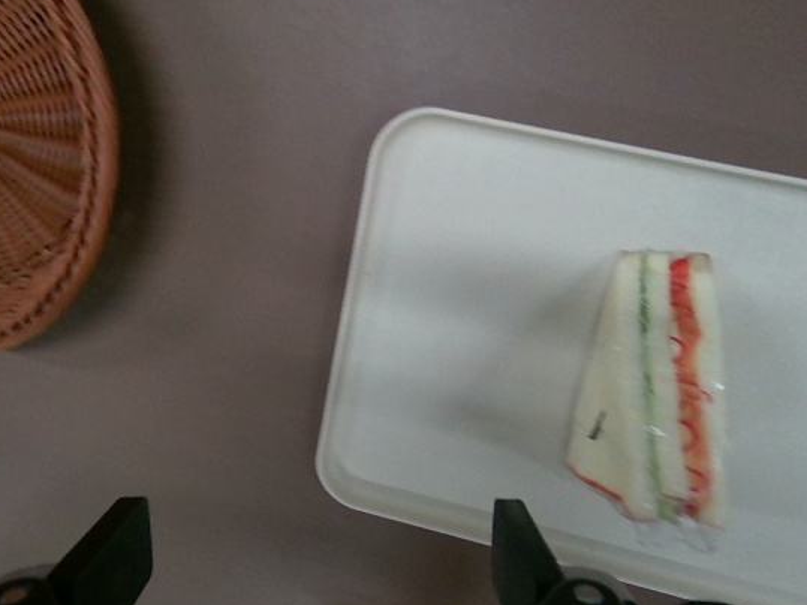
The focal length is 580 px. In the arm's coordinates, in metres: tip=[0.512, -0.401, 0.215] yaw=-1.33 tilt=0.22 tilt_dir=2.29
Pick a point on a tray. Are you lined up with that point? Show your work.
Tray: at (485, 328)
Spot straight below the gripper: (412, 314)
Error right in the picture ≈ 0.045 m
Error up in the picture ≈ -0.008 m
Picture right, in the arm's axes = (cos(yaw), sin(yaw)) = (cos(-1.33), sin(-1.33)) = (0.238, -0.971)
Picture up, in the arm's axes = (-sin(yaw), cos(yaw)) = (0.971, 0.238)
Move = error right × picture right + error up × picture up = 0.045 × (0.238, -0.971) + (-0.008) × (0.971, 0.238) = (0.003, -0.046) m
New position = tip + move = (0.512, -0.401) + (0.003, -0.046) = (0.515, -0.447) m
Length of the move = √(0.003² + (-0.046)²) = 0.046 m
Lined up (within 0.02 m)? 0.046 ≥ 0.02, so no
